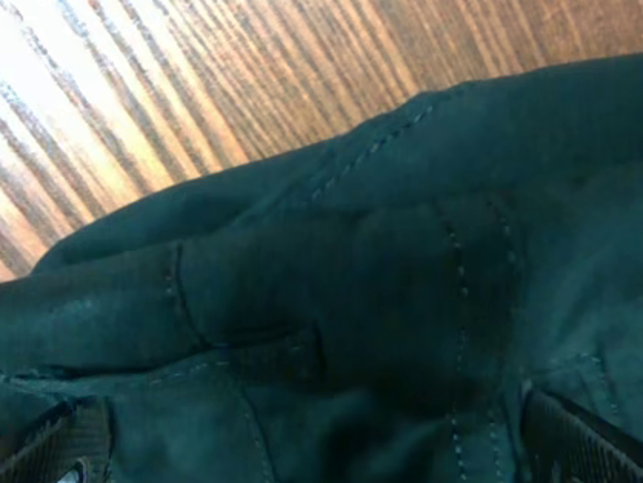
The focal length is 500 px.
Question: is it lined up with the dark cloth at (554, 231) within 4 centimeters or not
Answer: No.

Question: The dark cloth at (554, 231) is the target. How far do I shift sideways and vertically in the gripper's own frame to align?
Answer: 4.3 centimeters to the right, 3.1 centimeters up.

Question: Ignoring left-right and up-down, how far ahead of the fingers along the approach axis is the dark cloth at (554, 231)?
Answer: 1.5 centimeters.

